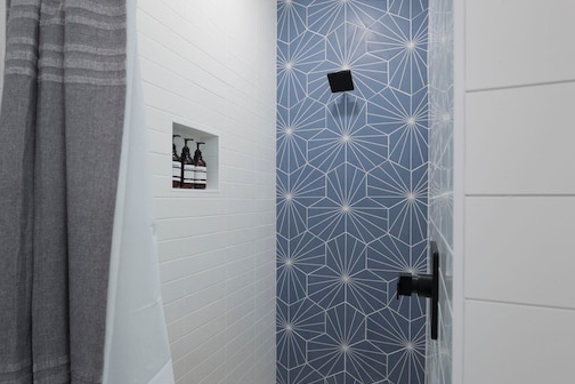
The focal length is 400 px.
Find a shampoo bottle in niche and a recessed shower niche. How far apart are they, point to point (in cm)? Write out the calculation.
Shampoo bottle in niche: pixel (176, 165), depth ≈ 156.6 cm
Recessed shower niche: pixel (194, 159), depth ≈ 166.7 cm
Difference across the image ≈ 6.1 cm
Depth difference = 166.7 - 156.6 = 10.1 cm
Total distance = √(difference across the image² + depth difference²) = √(6.1² + 10.1²) = 11.8 cm
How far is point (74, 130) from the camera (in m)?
0.895
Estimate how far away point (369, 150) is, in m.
2.122
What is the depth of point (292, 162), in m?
2.298
